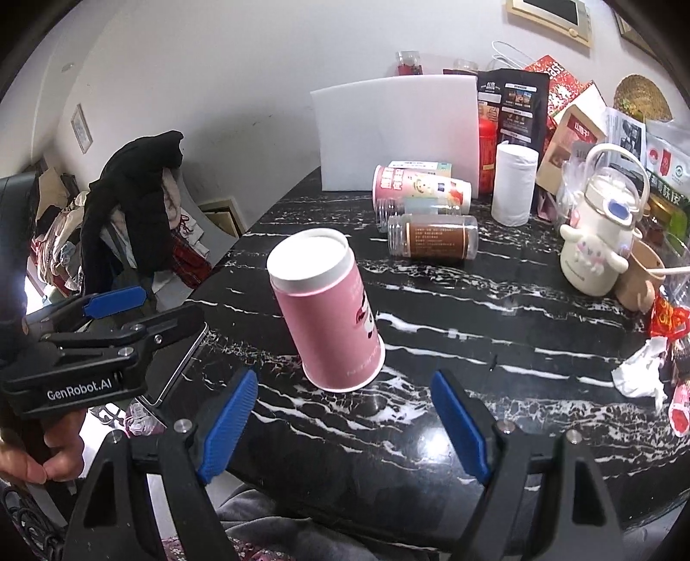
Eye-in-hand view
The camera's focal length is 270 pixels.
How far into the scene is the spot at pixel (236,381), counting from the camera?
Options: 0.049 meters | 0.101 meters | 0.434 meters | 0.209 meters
0.101 meters

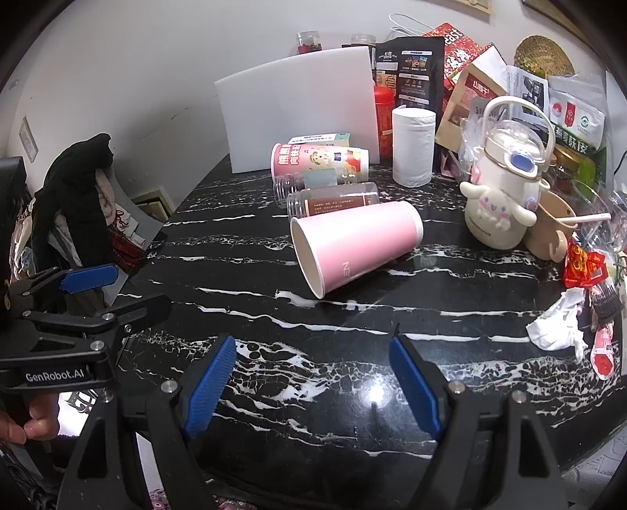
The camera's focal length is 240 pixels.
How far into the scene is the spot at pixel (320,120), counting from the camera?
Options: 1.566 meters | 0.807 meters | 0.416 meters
0.416 meters

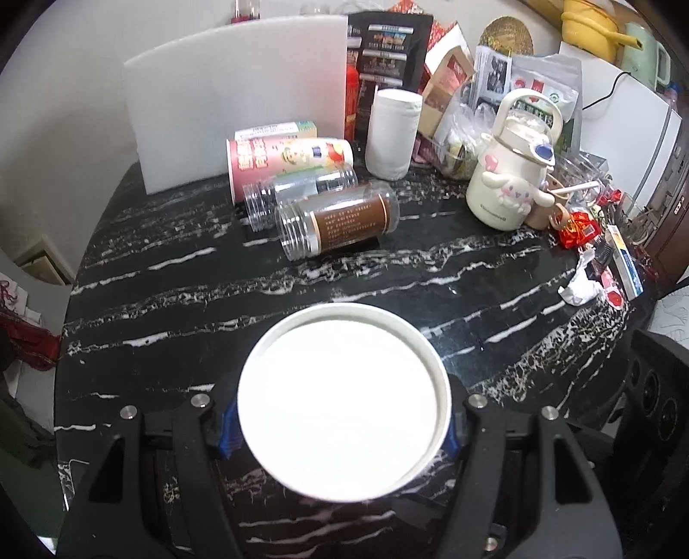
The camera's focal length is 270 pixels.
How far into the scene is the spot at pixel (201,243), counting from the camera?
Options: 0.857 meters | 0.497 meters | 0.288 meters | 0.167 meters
0.288 meters

